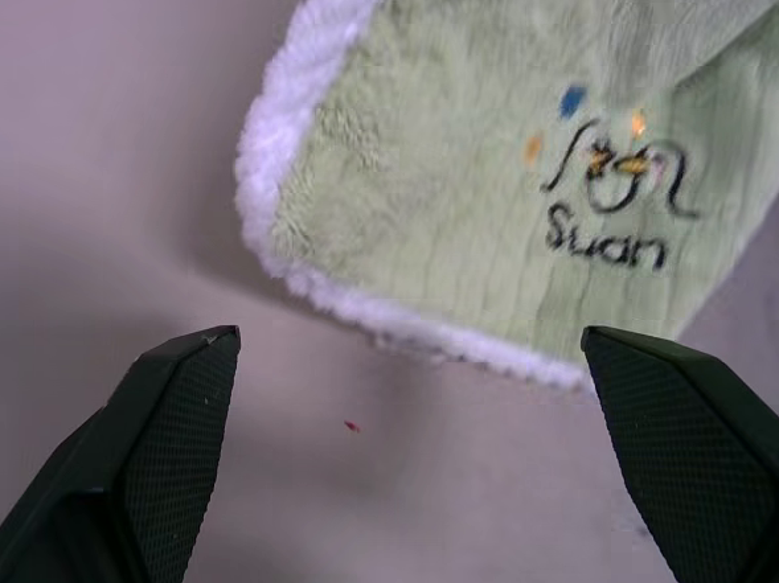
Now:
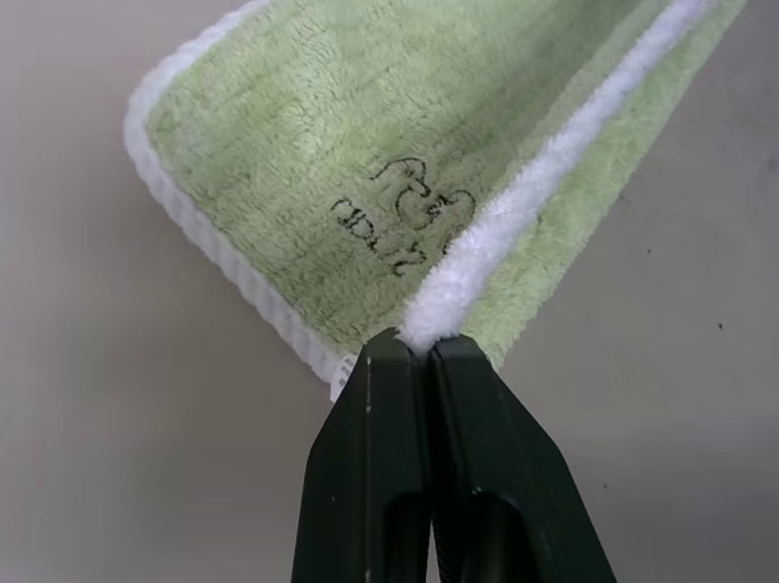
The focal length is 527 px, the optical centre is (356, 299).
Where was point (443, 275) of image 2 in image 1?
moved
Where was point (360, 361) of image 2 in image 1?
on the gripper
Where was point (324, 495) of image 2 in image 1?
on the gripper
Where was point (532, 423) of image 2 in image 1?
on the gripper
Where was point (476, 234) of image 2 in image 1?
moved
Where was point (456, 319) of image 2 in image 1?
moved
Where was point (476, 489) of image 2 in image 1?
on the gripper
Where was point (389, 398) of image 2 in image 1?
on the gripper
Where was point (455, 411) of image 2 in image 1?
on the gripper
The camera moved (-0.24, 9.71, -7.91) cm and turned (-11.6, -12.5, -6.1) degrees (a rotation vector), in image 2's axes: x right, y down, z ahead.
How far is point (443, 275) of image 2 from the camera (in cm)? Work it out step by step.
Match in image 1: it moved, so can't triangulate
Estimated depth: about 9.1 cm
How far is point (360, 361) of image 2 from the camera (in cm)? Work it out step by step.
Match in image 1: it moves with the camera, so can't triangulate
Estimated depth: about 7.8 cm
